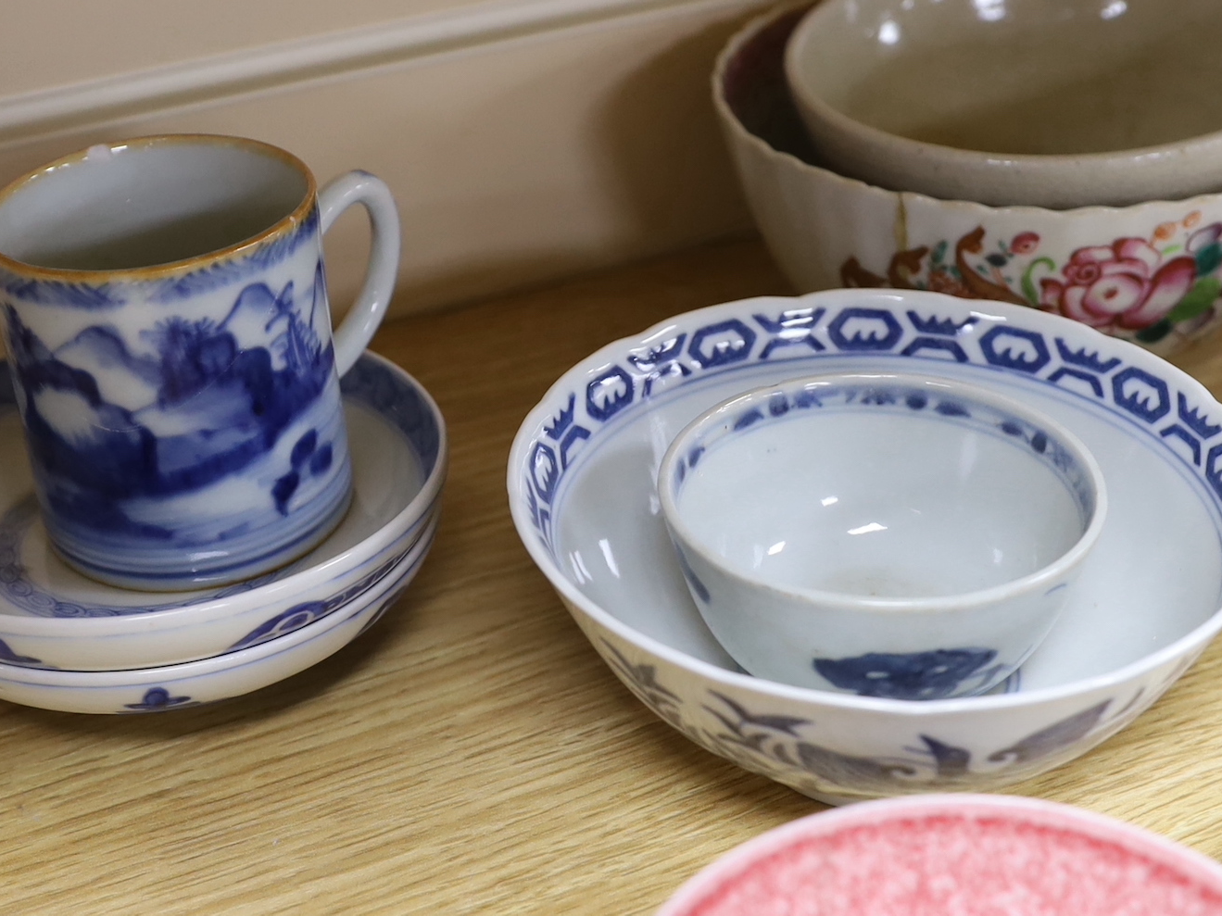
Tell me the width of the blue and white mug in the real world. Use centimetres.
8.6 cm
